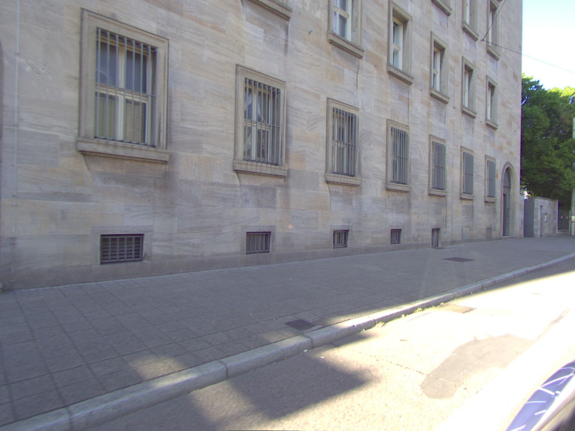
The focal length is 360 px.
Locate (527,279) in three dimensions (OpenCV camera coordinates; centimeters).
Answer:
(591, 152, 929)

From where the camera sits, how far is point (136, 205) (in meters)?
6.70

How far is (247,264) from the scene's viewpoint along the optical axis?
28.2 feet

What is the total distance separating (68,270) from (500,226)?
22325 mm

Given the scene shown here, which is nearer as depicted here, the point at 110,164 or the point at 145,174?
the point at 110,164

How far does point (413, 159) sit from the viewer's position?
14390 mm

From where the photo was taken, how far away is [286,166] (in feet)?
30.6

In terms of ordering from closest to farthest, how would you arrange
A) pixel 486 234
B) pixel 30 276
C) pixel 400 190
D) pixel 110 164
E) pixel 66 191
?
1. pixel 30 276
2. pixel 66 191
3. pixel 110 164
4. pixel 400 190
5. pixel 486 234

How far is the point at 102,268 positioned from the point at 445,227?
47.9 feet

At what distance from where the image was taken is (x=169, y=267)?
7.16m

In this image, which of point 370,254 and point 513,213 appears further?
point 513,213

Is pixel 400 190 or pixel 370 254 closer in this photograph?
pixel 370 254

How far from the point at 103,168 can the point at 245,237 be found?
3530 millimetres

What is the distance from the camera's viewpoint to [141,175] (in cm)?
676

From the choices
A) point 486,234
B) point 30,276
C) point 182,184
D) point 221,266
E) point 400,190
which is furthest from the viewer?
point 486,234

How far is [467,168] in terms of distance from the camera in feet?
58.6

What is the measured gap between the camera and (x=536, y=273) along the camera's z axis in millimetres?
10360

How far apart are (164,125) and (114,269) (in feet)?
9.48

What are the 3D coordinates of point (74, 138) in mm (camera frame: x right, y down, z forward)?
(-3683, -1286, 5930)

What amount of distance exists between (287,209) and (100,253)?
4.81 metres

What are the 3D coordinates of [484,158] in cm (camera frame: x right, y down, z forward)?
(1039, -289, 1965)

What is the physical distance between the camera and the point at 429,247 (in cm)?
1509

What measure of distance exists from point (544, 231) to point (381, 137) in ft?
81.0
